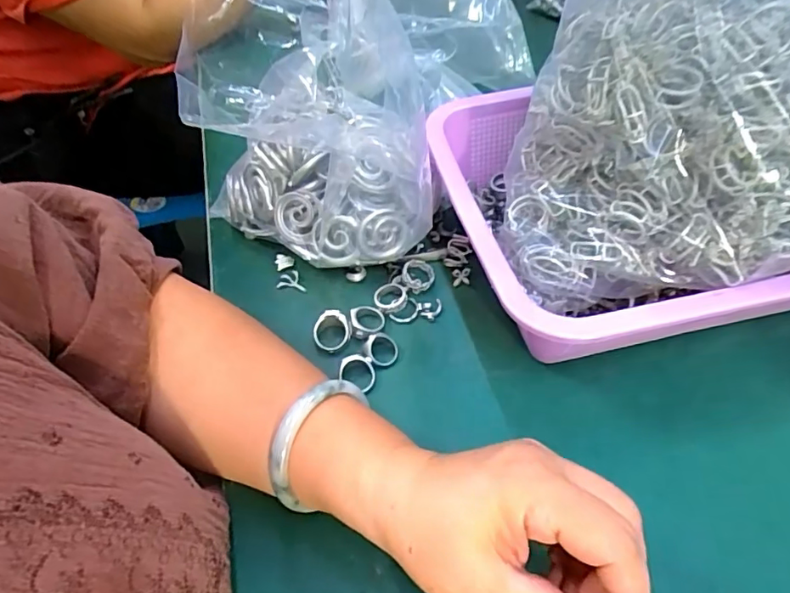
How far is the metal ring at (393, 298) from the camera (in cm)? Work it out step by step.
Opposite edges: (373, 298), (408, 298)
Actual size ≈ 2.5 cm
Size in the image = 408 − 373 = 35 px
Focal length ≈ 520 px
Distance = focal length × actual size / size in the image = 520 × 2.5 / 35 = 37.1 cm
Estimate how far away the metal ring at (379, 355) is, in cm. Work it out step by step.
Opposite edges: (363, 349), (398, 349)
Actual size ≈ 2.4 cm
Size in the image = 398 − 363 = 35 px
Distance = focal length × actual size / size in the image = 520 × 2.4 / 35 = 35.7 cm
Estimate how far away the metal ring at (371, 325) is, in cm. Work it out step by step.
Opposite edges: (350, 320), (385, 320)
Actual size ≈ 2.4 cm
Size in the image = 385 − 350 = 35 px
Distance = focal length × actual size / size in the image = 520 × 2.4 / 35 = 35.7 cm
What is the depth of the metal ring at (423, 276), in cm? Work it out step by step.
Opposite edges: (400, 276), (435, 276)
Actual size ≈ 2.5 cm
Size in the image = 435 − 400 = 35 px
Distance = focal length × actual size / size in the image = 520 × 2.5 / 35 = 37.1 cm
